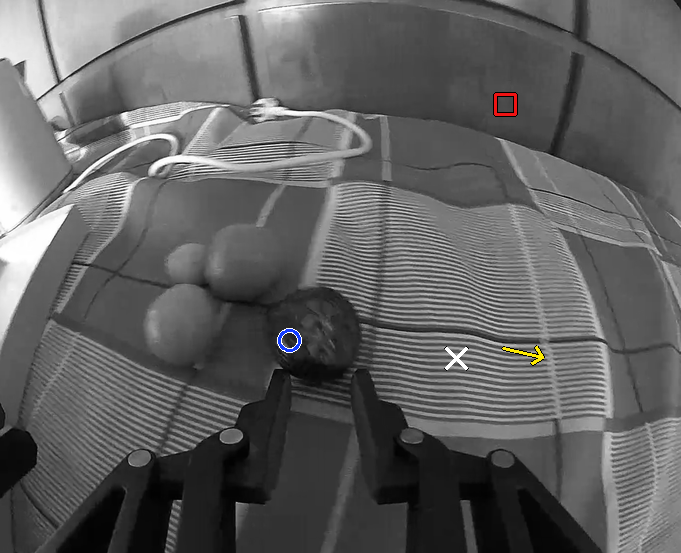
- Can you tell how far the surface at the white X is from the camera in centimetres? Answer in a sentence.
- From the lens, the surface at the white X is about 12.7 centimetres away.
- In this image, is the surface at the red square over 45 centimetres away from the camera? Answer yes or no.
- no
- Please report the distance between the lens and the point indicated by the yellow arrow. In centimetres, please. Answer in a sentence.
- The camera is separated from the point indicated by the yellow arrow by 12.4 centimetres.
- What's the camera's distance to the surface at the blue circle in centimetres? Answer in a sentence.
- The depth of the surface at the blue circle is 11.5 centimetres.
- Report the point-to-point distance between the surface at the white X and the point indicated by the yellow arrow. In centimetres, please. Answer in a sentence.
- The surface at the white X and the point indicated by the yellow arrow are 4.8 centimetres apart.
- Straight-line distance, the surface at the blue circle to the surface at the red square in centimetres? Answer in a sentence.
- The distance separating the surface at the blue circle and the surface at the red square is roughly 35.3 centimetres.
